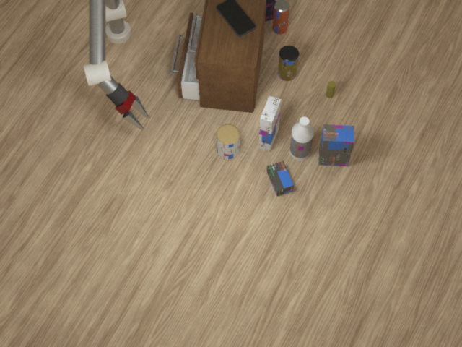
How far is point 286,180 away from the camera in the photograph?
267.4 centimetres

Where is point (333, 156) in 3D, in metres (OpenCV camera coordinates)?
(0.324, -0.054, 2.688)

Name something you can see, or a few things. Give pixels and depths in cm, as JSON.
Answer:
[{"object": "cylinder", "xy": [330, 89], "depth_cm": 281.4}, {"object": "can", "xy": [281, 16], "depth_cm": 289.2}]

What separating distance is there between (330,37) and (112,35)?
0.764 m

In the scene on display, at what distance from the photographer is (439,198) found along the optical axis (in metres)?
2.689

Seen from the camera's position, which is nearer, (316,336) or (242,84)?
(316,336)

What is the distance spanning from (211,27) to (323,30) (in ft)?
1.653

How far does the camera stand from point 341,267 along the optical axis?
258.4cm

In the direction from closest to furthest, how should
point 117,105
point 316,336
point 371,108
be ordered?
point 316,336
point 117,105
point 371,108

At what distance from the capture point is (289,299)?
8.322 ft

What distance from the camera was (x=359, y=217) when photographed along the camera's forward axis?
104.72 inches

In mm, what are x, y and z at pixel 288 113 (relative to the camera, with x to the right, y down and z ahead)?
(192, -202, 2836)

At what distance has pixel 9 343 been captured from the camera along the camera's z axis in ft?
8.129

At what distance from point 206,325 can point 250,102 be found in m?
0.748

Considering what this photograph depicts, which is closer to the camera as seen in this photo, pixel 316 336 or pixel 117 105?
pixel 316 336

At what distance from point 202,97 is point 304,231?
560mm

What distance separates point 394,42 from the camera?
2.968m

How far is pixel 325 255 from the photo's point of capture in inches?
102.40
